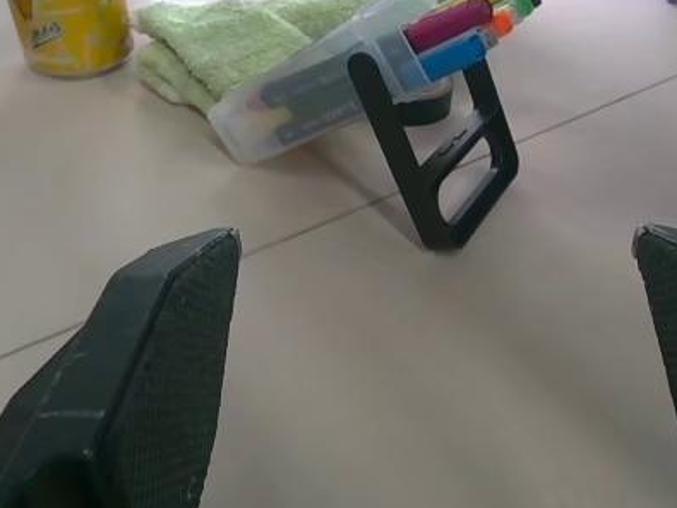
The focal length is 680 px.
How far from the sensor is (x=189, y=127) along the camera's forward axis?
34.2 cm

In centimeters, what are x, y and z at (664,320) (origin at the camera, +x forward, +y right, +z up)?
(9.2, 4.6, -0.9)

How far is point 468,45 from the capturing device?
0.234 m

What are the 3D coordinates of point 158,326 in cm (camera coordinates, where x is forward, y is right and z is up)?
(7.1, -1.8, -0.7)

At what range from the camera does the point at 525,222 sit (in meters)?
0.293

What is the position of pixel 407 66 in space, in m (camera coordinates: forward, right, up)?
(0.248, 0.026, 0.070)

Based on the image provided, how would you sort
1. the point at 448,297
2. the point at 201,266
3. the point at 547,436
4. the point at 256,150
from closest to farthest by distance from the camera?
the point at 201,266 → the point at 547,436 → the point at 448,297 → the point at 256,150

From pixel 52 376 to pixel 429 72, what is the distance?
20.4 cm

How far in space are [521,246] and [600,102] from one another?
156 mm

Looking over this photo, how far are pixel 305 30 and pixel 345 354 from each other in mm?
205

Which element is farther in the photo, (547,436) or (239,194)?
(239,194)

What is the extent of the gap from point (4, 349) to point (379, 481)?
0.135 metres

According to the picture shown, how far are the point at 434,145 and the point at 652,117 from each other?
12.8 cm

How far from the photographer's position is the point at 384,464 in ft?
0.671

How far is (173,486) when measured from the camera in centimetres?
7.4

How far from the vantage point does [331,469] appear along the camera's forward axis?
0.666ft

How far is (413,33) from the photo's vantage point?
24.6cm

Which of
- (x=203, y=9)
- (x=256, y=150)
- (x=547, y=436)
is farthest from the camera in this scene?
(x=203, y=9)

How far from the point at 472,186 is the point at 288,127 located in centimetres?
8.9

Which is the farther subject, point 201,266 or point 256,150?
point 256,150

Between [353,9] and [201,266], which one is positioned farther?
[353,9]

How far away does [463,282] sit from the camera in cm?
26.4

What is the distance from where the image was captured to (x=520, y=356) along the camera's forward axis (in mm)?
235
